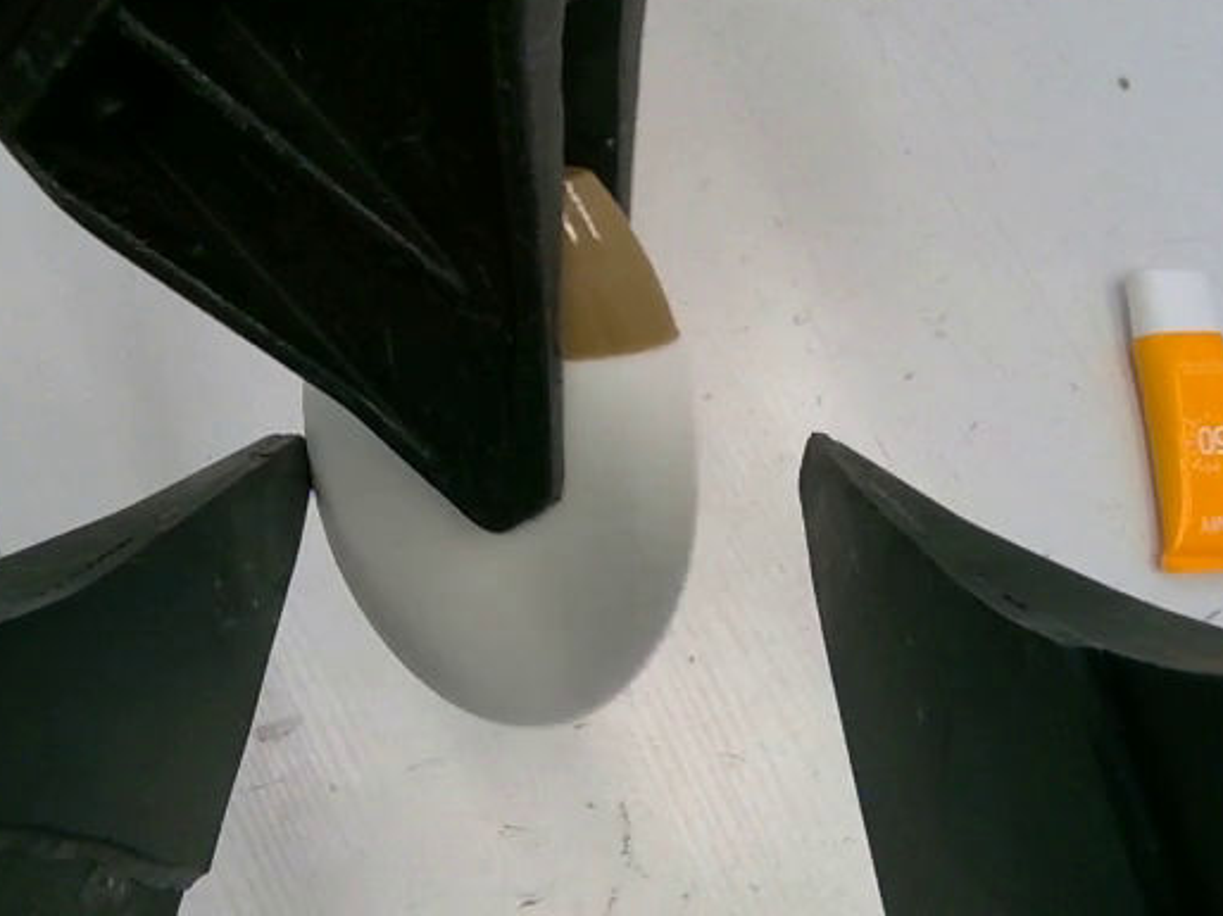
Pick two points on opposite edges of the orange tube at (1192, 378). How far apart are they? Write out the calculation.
True span ≈ 11.5 cm
Edge pixels: (1178, 273), (1219, 572)
Span in the image = √((1219 − 1178)² + (572 − 273)²) = 302 px
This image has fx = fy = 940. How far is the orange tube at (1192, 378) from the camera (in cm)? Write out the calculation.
Distance = focal length × true span ÷ span in the image = 940 × 11.5 ÷ 302 = 35.8 cm
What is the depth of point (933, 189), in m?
0.38
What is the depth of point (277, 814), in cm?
28.6
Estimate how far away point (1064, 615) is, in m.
0.08
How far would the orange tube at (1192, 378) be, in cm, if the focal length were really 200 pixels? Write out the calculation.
Distance = focal length × true span ÷ span in the image = 200 × 11.5 ÷ 302 = 7.6 cm
